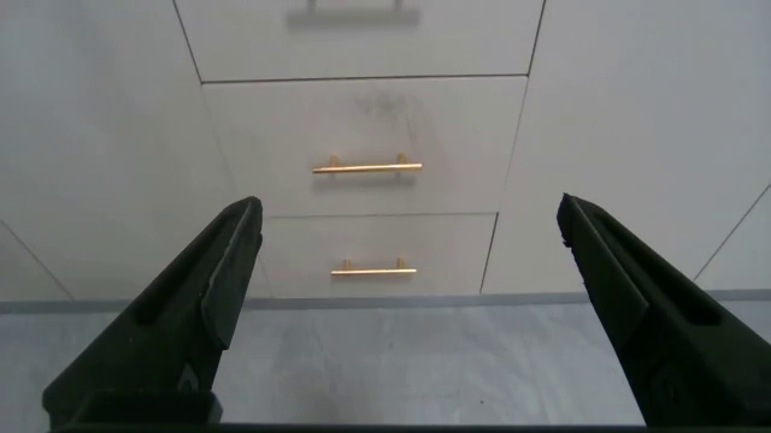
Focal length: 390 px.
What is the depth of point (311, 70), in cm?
47.5
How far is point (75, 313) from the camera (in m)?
0.88
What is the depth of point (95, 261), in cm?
71.7
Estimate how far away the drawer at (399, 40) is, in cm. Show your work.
True size ≈ 39.8 cm
Opposite edges: (189, 40), (534, 40)
Size in the image = 534 - 189 = 345 px
Distance from the camera = focal length · true size / size in the image = 390 · 39.8 / 345 = 45.0 cm
